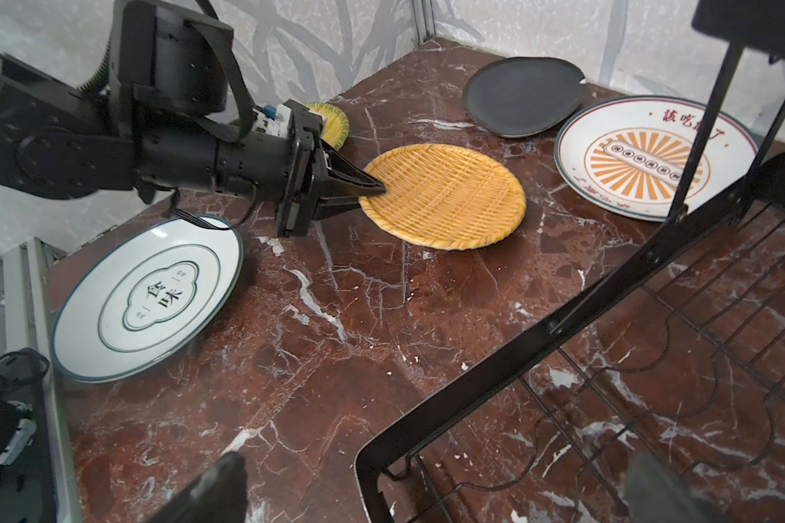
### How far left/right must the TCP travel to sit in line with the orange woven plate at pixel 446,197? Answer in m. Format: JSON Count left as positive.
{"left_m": -0.022}

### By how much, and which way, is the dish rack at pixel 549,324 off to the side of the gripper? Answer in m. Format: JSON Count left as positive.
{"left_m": -0.083}

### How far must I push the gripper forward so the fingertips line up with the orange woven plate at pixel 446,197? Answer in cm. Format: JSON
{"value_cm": 35.4}

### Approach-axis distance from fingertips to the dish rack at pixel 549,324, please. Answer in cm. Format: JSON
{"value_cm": 14.9}

